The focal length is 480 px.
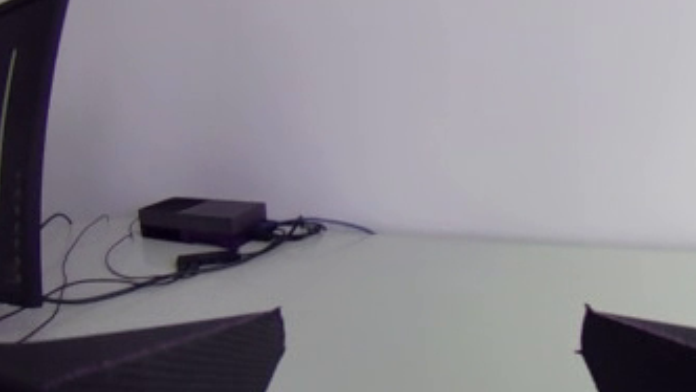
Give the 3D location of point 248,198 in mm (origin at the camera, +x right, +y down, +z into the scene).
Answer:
(-205, 4, 962)

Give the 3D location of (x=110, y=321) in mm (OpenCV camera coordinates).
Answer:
(-310, 156, 542)

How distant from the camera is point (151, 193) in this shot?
1.06 metres

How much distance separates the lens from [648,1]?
1.974 feet

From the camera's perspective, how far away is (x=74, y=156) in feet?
3.83

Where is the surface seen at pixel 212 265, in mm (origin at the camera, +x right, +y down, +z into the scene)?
(-216, 107, 729)

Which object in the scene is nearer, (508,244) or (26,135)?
(26,135)

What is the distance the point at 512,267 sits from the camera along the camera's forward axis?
0.66 m

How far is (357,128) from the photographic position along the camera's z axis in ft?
2.76

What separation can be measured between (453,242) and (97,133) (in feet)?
3.02

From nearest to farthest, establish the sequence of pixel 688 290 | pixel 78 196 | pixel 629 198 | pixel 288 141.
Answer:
pixel 688 290
pixel 629 198
pixel 288 141
pixel 78 196

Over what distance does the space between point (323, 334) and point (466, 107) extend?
17.57 inches

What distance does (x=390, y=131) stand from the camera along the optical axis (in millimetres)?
818

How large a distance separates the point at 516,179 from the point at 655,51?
319 millimetres

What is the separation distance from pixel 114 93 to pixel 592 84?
1038 mm

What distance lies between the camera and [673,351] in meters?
0.06

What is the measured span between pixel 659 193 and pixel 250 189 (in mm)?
764

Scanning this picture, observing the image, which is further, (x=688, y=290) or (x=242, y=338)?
(x=688, y=290)

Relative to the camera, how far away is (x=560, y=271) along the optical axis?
2.053 feet

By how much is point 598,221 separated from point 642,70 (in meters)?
0.26

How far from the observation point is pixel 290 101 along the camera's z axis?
0.88m

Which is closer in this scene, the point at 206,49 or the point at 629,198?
the point at 629,198

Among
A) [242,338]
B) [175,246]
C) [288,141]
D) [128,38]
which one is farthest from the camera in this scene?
[128,38]
